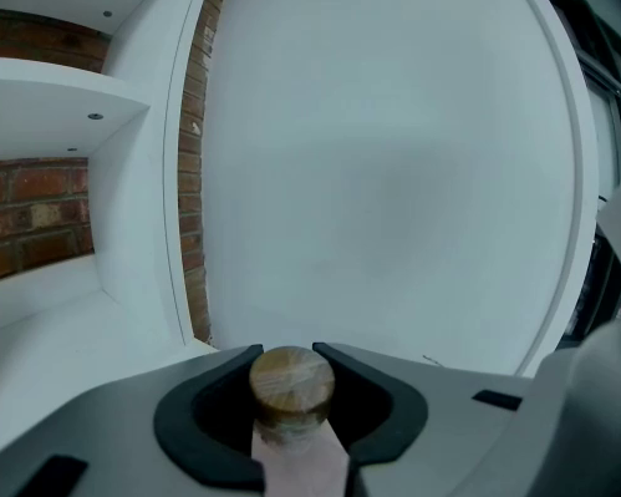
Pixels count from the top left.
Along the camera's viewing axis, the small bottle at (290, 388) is 74 millimeters out.
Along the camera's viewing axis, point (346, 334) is 450 millimeters out.
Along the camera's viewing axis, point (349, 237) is 407 millimeters out.
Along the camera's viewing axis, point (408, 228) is 372 millimeters out.
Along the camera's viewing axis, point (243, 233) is 472 millimeters out.
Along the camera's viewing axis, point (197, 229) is 511 millimeters out.
